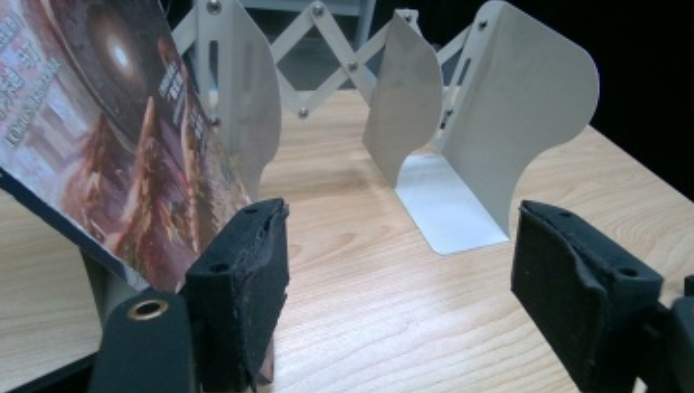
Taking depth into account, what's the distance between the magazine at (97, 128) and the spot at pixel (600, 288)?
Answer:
Looks like 18.6 cm.
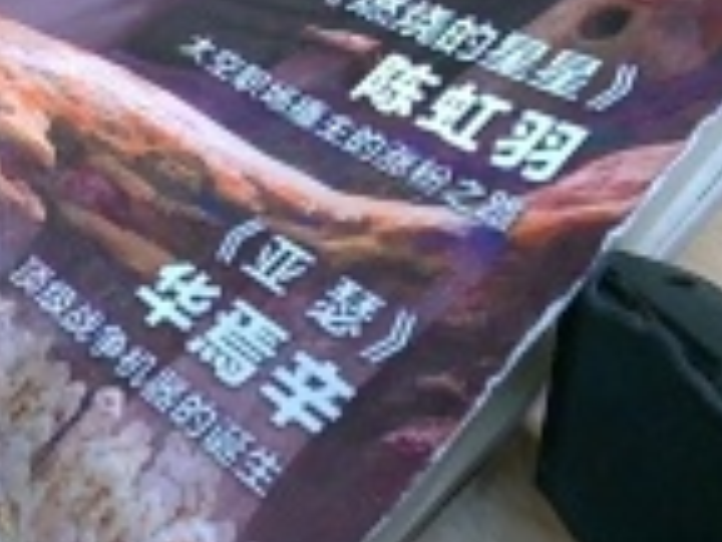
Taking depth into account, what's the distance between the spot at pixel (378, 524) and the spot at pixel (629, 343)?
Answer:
Looks like 2.3 cm.
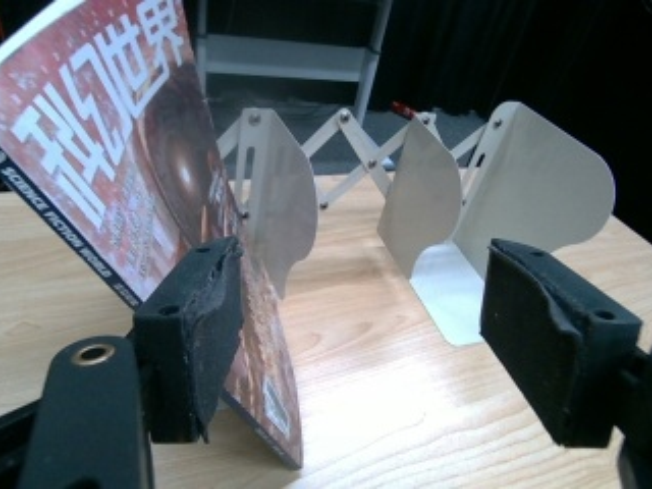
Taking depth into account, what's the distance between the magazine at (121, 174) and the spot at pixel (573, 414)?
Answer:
Looks like 17.8 cm.
